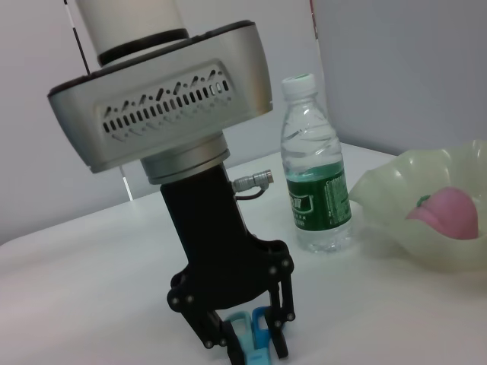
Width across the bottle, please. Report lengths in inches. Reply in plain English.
The width across the bottle works out to 2.2 in.
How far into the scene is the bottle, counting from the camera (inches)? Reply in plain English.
The bottle lies at roughly 17.1 in from the camera.
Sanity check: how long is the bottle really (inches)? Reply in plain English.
Physically, the bottle is about 7.0 in in length.
